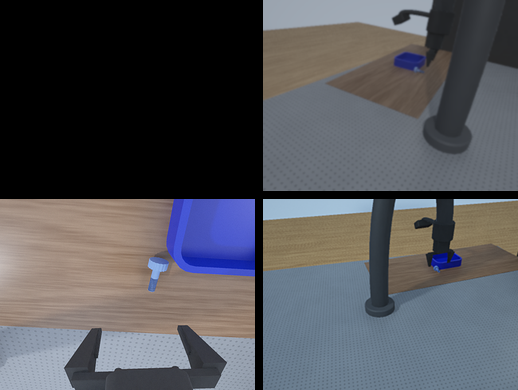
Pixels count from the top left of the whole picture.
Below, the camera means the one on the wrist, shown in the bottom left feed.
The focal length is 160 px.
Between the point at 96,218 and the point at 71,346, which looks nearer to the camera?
the point at 96,218

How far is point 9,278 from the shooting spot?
17.5cm

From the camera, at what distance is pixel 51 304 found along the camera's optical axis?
19.3 cm

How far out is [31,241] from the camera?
0.15m

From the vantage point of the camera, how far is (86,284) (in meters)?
0.18

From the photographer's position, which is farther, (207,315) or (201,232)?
(207,315)

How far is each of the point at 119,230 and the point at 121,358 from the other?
191 millimetres

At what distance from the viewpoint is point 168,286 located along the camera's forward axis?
18.0cm

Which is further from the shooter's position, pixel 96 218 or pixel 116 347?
pixel 116 347

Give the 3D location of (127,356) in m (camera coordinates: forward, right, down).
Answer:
(0.246, 0.000, 0.095)

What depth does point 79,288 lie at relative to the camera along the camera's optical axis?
0.595 feet

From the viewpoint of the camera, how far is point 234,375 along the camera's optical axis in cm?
27.3

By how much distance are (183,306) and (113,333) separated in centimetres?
10.1

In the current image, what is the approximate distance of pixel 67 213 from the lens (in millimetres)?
141

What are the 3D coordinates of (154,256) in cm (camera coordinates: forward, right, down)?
(16.2, 2.8, -3.8)

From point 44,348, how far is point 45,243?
0.16 m

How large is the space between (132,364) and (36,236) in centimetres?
22.0
